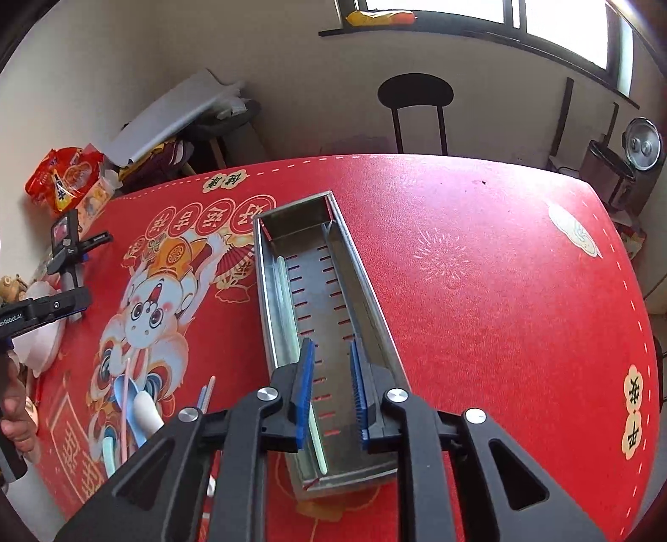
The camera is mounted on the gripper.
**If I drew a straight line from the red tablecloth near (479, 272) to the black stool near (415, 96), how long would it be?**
68.6 cm

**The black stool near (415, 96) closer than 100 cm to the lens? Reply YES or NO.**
YES

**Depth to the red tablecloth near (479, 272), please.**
24.7 cm

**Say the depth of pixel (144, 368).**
24.7 cm

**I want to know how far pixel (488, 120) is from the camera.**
84.6 cm

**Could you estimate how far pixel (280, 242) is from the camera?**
31.7 cm

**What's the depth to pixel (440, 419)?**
6.6 cm

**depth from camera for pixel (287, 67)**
82.2 cm

